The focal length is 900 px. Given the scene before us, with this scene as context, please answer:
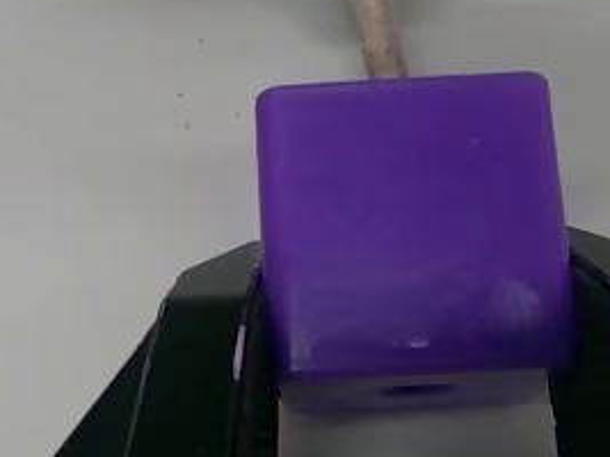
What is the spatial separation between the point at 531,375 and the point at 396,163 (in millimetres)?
23

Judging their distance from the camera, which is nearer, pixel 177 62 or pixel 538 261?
pixel 538 261

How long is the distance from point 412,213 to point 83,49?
2.38 inches

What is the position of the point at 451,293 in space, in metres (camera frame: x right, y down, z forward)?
(0.013, 0.006, 0.080)

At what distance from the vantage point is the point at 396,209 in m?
0.083

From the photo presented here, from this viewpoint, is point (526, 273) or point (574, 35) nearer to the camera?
point (526, 273)

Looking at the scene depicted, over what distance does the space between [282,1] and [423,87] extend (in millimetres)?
42

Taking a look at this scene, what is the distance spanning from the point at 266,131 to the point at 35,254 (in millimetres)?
41

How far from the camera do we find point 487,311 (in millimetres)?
79

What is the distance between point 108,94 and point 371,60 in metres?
0.037

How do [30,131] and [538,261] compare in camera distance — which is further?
[30,131]

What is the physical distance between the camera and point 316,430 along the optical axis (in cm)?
10.0

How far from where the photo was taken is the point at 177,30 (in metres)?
0.121

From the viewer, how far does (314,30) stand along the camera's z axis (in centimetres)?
11.9

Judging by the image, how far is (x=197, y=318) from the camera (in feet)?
0.250

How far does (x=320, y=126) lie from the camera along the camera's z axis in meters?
0.085

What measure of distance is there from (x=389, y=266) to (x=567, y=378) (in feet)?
0.066

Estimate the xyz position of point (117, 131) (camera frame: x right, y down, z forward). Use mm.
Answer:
(-24, -13, 117)

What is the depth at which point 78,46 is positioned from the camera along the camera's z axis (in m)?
0.121

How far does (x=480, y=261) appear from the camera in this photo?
8.0 cm

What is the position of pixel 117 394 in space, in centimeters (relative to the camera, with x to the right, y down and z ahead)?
(-1.5, 1.3, 7.0)
